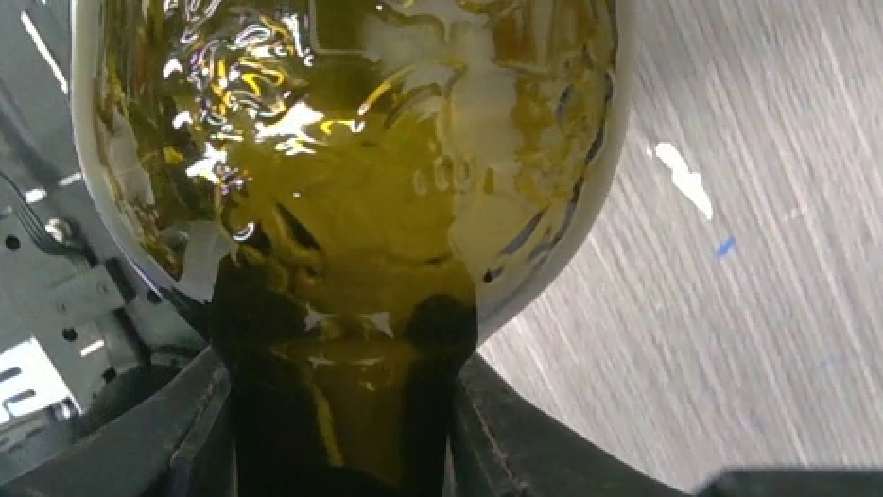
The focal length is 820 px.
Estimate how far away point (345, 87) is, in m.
0.10
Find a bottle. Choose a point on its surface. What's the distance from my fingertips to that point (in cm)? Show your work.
Where the fingertips would meet: at (340, 347), depth ≈ 14.9 cm
Bottle: at (352, 19), depth ≈ 9.6 cm
Forward = object depth − fingertip depth = 9.6 − 14.9 = -5.3 cm
Right of the fingertips ≈ 0.2 cm
Down from the fingertips ≈ -4.5 cm
Total distance = √(forward² + right² + down²) = √((-5.3)² + 0.2² + (-4.5)²) = 7.0 cm
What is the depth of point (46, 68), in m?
0.28
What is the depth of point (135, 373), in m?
0.29
